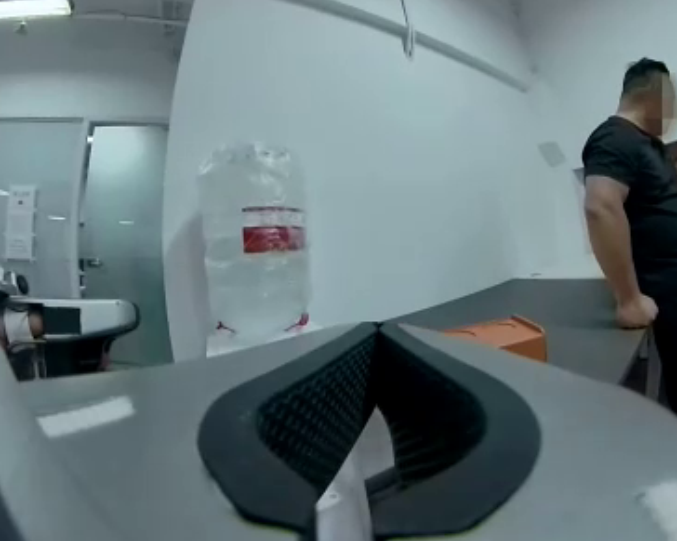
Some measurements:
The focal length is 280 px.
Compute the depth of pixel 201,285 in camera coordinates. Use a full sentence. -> The estimated depth of pixel 201,285 from the camera is 0.822 m.
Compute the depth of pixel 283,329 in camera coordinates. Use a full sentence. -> The estimated depth of pixel 283,329 from the camera is 0.661 m.
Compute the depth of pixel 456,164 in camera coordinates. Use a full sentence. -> The estimated depth of pixel 456,164 from the camera is 1.198 m.
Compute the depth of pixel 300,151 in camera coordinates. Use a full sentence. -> The estimated depth of pixel 300,151 from the camera is 0.905 m.
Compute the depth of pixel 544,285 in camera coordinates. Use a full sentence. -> The estimated depth of pixel 544,285 from the camera is 1.079 m.
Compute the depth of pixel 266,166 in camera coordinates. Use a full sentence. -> The estimated depth of pixel 266,166 from the camera is 0.592 m.
